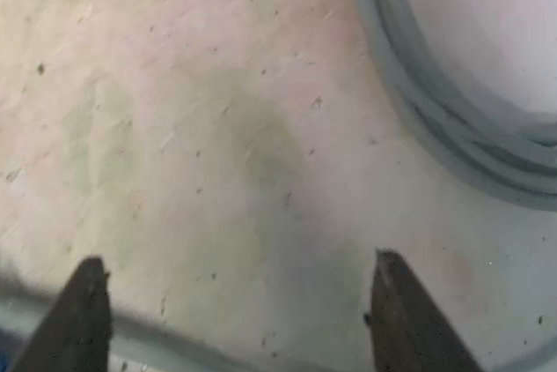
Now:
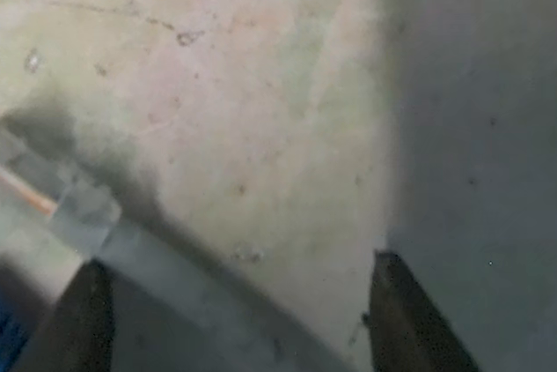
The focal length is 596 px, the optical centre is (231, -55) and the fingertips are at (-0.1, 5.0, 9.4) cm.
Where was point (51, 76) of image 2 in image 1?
out of view
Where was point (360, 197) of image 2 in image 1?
[138, 225]
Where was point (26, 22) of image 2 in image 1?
out of view
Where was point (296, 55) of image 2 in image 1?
[76, 161]
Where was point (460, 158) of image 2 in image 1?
[187, 180]
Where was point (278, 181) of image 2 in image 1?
[89, 235]
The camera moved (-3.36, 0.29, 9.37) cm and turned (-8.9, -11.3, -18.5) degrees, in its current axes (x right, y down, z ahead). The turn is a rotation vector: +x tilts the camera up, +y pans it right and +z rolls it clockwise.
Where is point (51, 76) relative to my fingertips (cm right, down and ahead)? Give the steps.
Match in image 1: out of view, so can't triangulate
Depth ≈ 9.4 cm
Right of the camera ≈ -2.8 cm
Down from the camera ≈ 1.9 cm
From the fingertips = (right, down, depth) - fingertips = (-2.8, 1.9, 9.4) - (-0.1, 5.0, 9.4) = (-2.7, -3.1, 0.0) cm
Would the fingertips close on that exact spot? no
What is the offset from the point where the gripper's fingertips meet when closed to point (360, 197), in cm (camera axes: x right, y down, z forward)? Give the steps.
Match in image 1: (138, 225)
Lens distortion: small
Without the rotation = (138, 225) rotated by (8.9, 11.3, 18.5) degrees = (193, 93)
Parallax in x = 193 - 360 = -167 px
Pixels from centre = 193 - 231 = -38 px
Depth = (focal length · move right - pixels from centre · move ahead) / parallax = (596 · (-3.36) - (-38) · 9.37) / (-167) = (-2002.56 - (-356.06)) / (-167) = -1646.5 / (-167) = 9.9 cm
Right of the camera ≈ 2.1 cm
Down from the camera ≈ 3.9 cm
From the fingertips = (right, down, depth) - fingertips = (2.1, 3.9, 9.9) - (-0.1, 5.0, 9.4) = (2.2, -1.1, 0.5) cm
Would the fingertips close on that exact spot? maybe
